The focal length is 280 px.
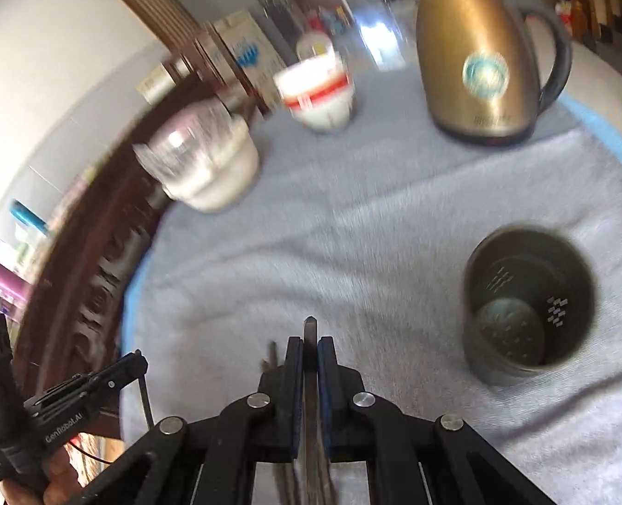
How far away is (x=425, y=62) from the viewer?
0.258m

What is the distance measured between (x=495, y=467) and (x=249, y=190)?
1.509ft

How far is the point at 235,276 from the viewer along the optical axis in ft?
1.155

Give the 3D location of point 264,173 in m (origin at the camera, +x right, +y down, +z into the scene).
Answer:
(-0.076, -0.133, 0.459)

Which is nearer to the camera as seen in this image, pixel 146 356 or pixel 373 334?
pixel 373 334

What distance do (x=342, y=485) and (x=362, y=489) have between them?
0.017 metres

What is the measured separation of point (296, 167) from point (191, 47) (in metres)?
1.350

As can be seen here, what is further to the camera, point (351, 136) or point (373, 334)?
point (351, 136)

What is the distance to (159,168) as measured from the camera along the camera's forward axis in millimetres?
394

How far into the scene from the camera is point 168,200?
625 millimetres

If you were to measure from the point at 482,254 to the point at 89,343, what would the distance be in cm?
61.5

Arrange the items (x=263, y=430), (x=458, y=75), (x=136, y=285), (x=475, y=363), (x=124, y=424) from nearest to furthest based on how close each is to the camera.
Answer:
(x=263, y=430)
(x=475, y=363)
(x=458, y=75)
(x=124, y=424)
(x=136, y=285)

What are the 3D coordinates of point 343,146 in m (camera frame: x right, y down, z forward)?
(0.048, -0.158, 0.400)

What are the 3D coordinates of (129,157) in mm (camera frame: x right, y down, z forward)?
(-405, -221, 522)

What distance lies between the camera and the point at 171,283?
0.421m

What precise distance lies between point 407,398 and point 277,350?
0.136m

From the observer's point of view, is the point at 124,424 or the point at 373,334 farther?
the point at 124,424

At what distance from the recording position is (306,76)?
0.361m

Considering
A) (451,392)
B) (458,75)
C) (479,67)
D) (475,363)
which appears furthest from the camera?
(458,75)

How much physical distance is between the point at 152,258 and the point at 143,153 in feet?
0.675

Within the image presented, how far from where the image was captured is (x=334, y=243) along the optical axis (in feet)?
1.004

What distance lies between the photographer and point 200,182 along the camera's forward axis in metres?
0.396

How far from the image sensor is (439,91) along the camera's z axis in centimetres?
27.0
